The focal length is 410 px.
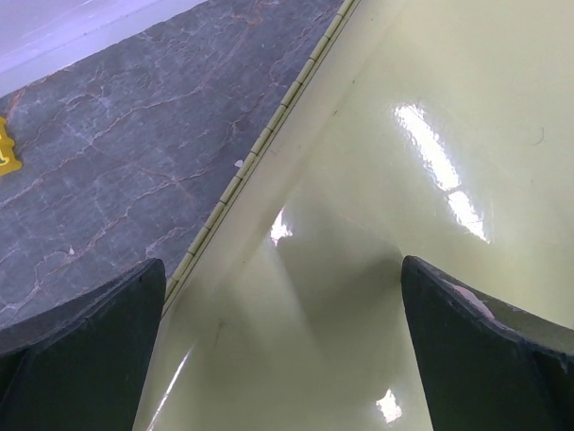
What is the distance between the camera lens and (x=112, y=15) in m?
0.363

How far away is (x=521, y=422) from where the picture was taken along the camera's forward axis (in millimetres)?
74

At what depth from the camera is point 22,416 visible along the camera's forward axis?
0.067 m

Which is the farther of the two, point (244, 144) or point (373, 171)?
point (244, 144)

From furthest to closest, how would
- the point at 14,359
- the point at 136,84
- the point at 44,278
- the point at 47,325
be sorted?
the point at 136,84, the point at 44,278, the point at 47,325, the point at 14,359

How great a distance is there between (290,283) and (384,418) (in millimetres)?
61

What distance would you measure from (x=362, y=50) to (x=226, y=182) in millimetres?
217

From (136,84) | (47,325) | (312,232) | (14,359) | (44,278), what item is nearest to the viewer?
(14,359)

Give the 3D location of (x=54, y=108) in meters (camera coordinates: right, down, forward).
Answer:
(-0.203, -0.093, 0.353)

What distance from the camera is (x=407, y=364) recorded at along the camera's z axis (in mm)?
149

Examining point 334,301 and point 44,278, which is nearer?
point 334,301

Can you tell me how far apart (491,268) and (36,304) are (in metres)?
0.339

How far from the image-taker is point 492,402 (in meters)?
0.085

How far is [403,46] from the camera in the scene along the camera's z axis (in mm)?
151

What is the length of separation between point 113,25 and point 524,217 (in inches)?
14.36

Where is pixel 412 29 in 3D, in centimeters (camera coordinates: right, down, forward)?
(4.7, -6.9, 15.1)

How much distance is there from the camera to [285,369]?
14.1 cm

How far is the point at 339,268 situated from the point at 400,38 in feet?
0.289

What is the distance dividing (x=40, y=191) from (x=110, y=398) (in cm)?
30.0

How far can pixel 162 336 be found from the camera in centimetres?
13.6

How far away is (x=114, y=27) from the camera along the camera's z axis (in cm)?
36.3

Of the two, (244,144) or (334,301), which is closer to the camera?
(334,301)

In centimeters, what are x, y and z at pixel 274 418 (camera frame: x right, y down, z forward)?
(-0.4, 7.0, 14.0)
